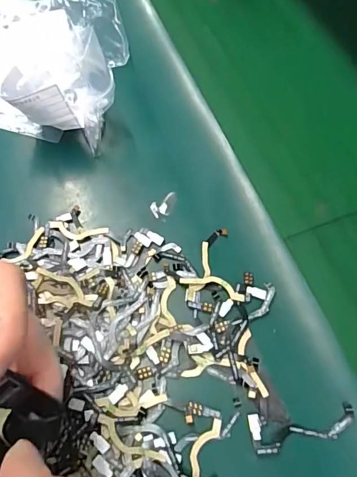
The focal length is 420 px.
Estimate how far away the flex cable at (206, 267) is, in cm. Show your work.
Opposite edges: (225, 229), (225, 292)
Physical size ~ 3.7 cm
Size in the image = 292 - 229 = 63 px
Distance = focal length * physical size / size in the image = 420 * 3.7 / 63 = 24.7 cm
